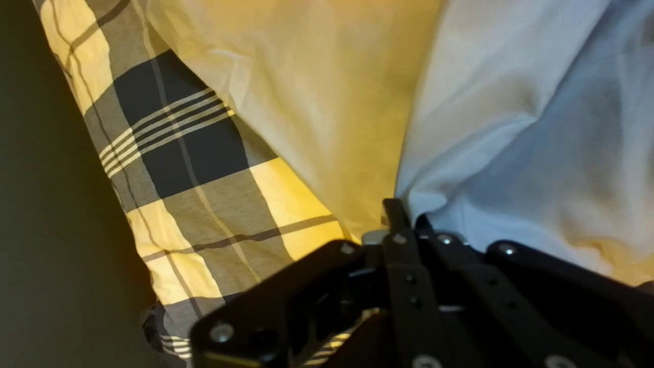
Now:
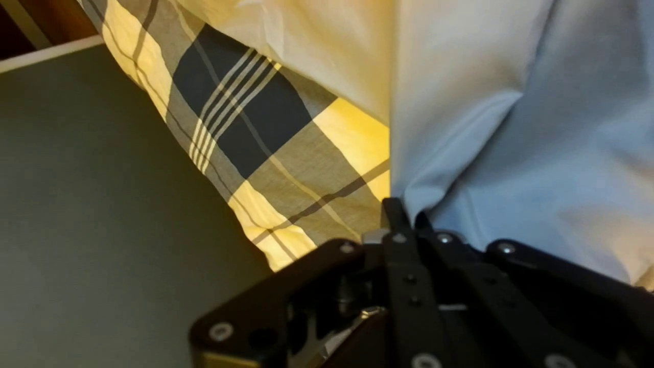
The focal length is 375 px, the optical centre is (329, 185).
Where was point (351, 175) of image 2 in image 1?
[270, 224]
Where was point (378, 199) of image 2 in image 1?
[287, 250]
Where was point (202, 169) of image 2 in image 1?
[109, 173]
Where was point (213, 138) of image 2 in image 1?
[139, 150]
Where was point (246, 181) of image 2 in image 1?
[161, 200]
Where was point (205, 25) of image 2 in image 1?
[169, 51]
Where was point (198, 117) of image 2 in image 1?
[129, 126]
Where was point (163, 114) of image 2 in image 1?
[85, 107]
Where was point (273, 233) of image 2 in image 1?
[169, 255]
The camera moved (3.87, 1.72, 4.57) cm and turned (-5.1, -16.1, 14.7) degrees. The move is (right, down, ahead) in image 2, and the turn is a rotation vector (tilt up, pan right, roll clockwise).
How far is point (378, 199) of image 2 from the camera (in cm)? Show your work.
Match in image 1: (287, 250)
Lens distortion: small
With the camera's turn undone = (287, 250) rotated by (5.1, 16.1, -14.7) degrees = (406, 212)
Disparity in x = 406 - 378 = 28 px
Pixels from centre = 406 - 329 = 77 px
Depth = (focal length × move right - pixels from centre × move ahead) / disparity = (375 × 3.87 - 77 × 4.57) / 28 = (1451.25 - 351.89) / 28 = 1099.36 / 28 = 39.3 cm
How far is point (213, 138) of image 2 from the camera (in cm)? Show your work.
Match in image 1: (139, 150)
Lens distortion: small
With the camera's turn undone = (139, 150) rotated by (5.1, 16.1, -14.7) degrees = (250, 154)
Disparity in x = 250 - 213 = 37 px
Pixels from centre = 250 - 329 = -79 px
Depth = (focal length × move right - pixels from centre × move ahead) / disparity = (375 × 3.87 - (-79) × 4.57) / 37 = (1451.25 - (-361.03)) / 37 = 1812.28 / 37 = 49.0 cm
